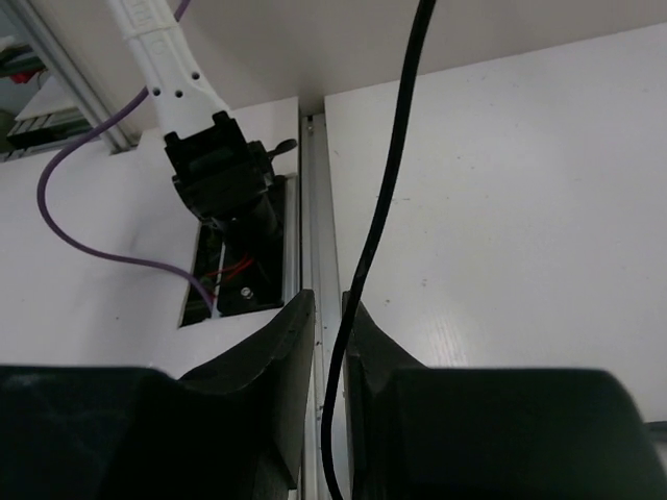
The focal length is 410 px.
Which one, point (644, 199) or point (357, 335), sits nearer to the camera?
point (357, 335)

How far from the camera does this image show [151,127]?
68.0 cm

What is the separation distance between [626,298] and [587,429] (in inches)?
15.29

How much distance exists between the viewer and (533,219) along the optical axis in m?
0.419

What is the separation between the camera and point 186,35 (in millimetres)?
566

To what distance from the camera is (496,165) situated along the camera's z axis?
0.480 m

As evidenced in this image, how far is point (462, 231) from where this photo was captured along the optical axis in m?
0.427

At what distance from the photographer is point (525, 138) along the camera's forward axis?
0.500 m

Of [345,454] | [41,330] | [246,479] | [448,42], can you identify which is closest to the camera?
[246,479]

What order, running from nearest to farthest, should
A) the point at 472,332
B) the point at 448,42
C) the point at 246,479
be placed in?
the point at 246,479 < the point at 472,332 < the point at 448,42

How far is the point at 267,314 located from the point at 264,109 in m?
0.376

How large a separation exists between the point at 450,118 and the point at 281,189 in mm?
249

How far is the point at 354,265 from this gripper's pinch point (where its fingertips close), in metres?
0.279

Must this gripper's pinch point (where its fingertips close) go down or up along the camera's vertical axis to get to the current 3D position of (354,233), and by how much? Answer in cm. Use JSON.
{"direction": "up", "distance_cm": 3.4}

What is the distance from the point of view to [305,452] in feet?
1.048

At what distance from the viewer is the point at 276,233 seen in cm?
45.9

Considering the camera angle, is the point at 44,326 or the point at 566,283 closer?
the point at 566,283

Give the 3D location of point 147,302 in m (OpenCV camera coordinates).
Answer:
(-0.214, 0.061, 0.447)

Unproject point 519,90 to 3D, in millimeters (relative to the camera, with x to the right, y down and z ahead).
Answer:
(246, -218, 564)

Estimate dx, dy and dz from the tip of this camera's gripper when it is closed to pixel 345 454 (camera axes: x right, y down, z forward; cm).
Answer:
(0.8, 14.1, 16.5)

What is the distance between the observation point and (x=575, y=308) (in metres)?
0.349

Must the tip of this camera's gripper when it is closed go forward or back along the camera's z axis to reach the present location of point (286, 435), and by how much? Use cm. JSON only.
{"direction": "back", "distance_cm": 6.5}

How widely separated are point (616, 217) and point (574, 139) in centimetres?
12.9

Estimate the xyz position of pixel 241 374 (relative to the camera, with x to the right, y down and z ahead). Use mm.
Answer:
(-18, 23, 74)

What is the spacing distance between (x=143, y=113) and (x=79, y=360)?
416mm

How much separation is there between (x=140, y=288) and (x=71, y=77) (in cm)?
34.5

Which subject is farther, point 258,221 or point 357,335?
point 258,221
